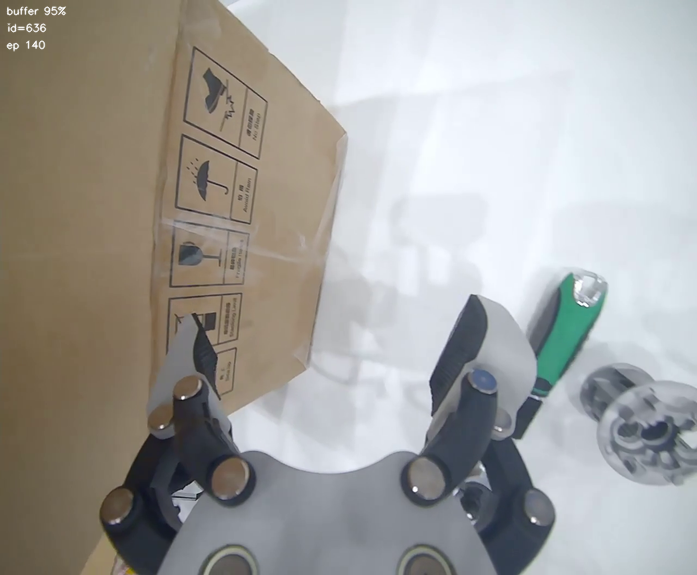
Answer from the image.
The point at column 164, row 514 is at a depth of 69 mm.
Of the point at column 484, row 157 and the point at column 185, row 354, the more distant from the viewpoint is the point at column 484, row 157.
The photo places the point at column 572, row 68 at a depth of 154 mm.
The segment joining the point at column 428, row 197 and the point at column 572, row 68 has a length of 128 mm.
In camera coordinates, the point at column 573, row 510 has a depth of 185 mm.
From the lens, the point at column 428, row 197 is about 212 mm away.
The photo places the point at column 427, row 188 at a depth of 211 mm.
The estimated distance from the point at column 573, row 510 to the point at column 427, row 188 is 272 mm.
